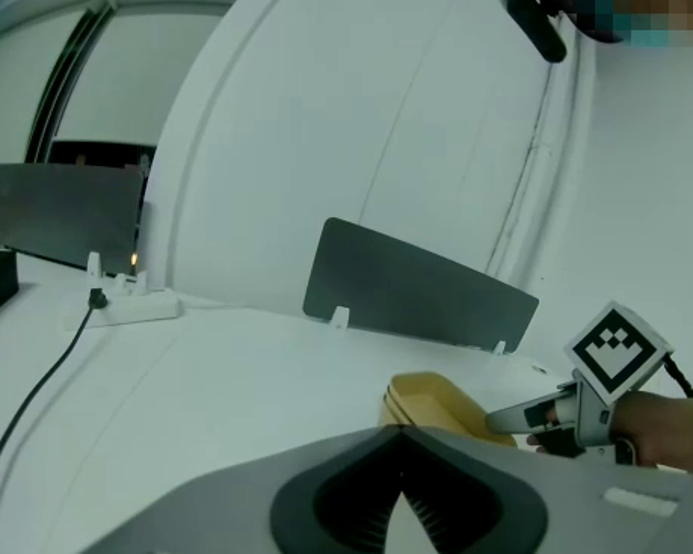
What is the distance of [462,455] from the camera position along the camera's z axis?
0.060 metres

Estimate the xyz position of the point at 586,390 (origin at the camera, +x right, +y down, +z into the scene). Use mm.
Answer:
(183, 83, 101)

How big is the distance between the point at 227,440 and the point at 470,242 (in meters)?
0.806

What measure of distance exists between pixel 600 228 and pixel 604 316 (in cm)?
96.2

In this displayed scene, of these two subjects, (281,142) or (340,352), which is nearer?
(340,352)

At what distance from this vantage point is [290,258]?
2.043 feet

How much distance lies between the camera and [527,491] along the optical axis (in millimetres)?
33

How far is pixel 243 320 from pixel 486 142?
0.890m

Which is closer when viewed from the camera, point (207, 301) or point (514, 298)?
point (207, 301)

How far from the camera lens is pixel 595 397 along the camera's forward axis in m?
0.092

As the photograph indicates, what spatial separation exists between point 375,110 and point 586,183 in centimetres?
95.9

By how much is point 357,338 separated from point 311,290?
0.511ft

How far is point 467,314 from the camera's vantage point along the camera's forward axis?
0.619 meters

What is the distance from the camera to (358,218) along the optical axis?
0.634 metres

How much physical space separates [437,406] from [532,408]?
5.31 inches

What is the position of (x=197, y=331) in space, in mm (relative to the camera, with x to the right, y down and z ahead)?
(-270, 87, 382)

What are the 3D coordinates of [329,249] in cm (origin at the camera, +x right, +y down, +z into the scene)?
(-3.7, -6.1, 51.9)

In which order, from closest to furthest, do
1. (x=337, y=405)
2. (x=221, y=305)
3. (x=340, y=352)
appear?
(x=337, y=405)
(x=340, y=352)
(x=221, y=305)

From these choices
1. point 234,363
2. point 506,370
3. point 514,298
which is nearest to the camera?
point 234,363

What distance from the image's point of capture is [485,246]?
0.722 m

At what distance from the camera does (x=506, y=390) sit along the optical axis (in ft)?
1.405

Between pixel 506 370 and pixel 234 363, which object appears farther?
pixel 506 370

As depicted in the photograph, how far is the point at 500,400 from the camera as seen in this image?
378mm
